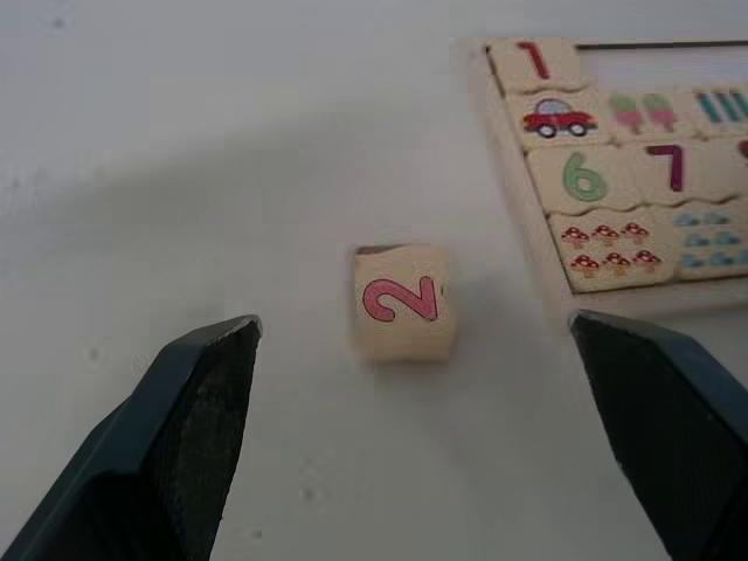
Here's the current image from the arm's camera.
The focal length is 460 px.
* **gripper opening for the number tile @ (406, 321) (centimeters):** 3
